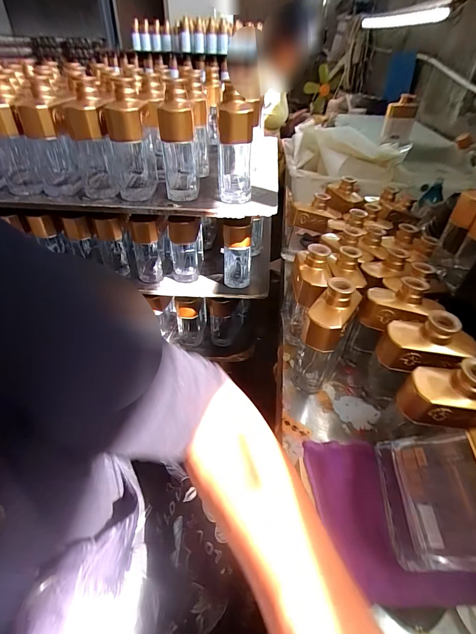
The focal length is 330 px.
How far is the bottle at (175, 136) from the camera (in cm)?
53.5
